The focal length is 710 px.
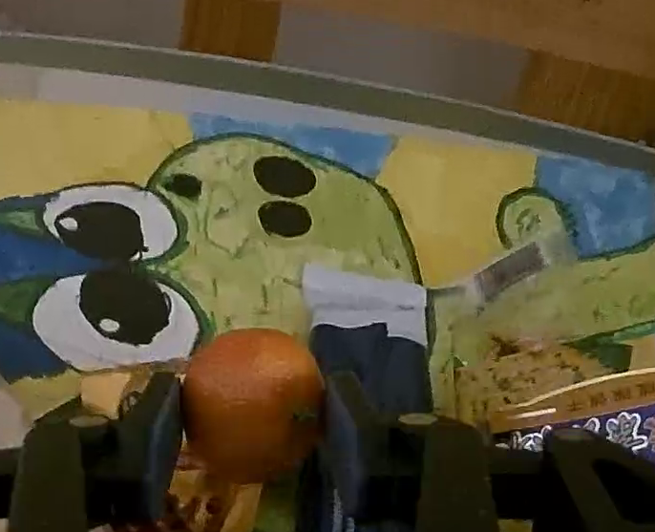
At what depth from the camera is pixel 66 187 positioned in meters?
0.259

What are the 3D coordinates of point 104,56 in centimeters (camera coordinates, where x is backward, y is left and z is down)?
(-28.0, 9.4, -8.8)

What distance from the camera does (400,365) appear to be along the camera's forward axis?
21.7cm

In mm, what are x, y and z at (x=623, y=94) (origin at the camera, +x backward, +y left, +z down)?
(-372, -171, -95)

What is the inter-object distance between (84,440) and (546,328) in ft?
0.667

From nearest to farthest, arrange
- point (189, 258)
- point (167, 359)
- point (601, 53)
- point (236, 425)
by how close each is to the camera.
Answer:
point (236, 425) → point (167, 359) → point (189, 258) → point (601, 53)

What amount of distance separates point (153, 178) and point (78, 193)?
1.20 inches

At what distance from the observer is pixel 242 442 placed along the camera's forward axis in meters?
0.146

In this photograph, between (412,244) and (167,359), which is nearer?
(167,359)

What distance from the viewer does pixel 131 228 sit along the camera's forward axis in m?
0.253

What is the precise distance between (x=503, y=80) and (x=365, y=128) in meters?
0.102

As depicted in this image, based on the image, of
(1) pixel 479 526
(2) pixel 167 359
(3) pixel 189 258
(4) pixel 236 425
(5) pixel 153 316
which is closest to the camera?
(1) pixel 479 526

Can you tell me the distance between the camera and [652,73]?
0.365 m

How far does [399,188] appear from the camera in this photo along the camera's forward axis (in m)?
0.293

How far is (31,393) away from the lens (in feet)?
0.648

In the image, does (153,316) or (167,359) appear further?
(153,316)

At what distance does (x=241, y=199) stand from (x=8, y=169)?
0.094m

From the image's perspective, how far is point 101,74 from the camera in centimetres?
28.4

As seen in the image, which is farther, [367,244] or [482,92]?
[482,92]

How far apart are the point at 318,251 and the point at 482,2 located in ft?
0.537

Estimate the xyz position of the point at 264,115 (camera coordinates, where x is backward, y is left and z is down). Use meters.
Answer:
(-0.299, 0.026, -0.065)

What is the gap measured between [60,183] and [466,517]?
0.225m

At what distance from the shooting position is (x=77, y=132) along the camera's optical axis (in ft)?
0.905
